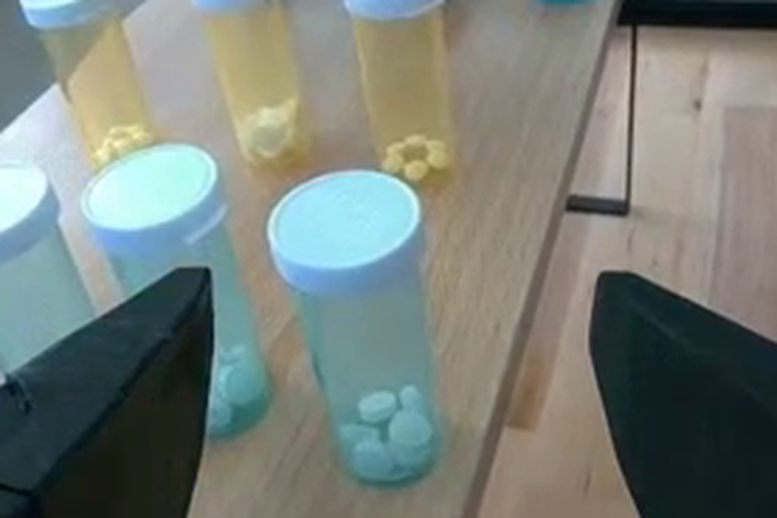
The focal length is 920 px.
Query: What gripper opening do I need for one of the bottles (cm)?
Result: 2.3
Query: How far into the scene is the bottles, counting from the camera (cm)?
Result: 15.3
